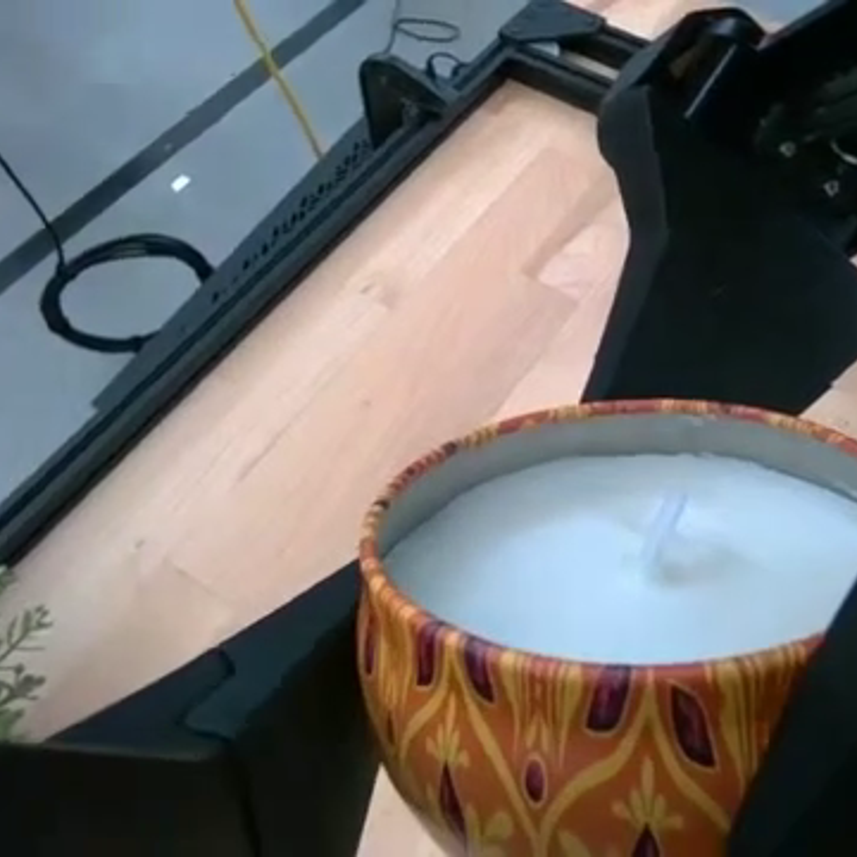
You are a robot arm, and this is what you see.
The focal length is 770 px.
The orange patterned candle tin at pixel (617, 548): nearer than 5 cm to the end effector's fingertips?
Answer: yep
